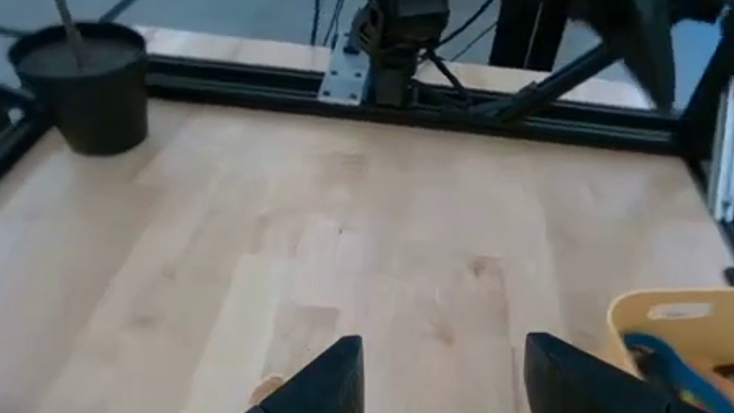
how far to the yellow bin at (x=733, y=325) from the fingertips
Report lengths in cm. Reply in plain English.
Distance is 36.5 centimeters.
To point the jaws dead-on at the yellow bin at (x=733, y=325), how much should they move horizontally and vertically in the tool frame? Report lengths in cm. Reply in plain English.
You'd move 23.7 centimeters to the right and 12.2 centimeters down.
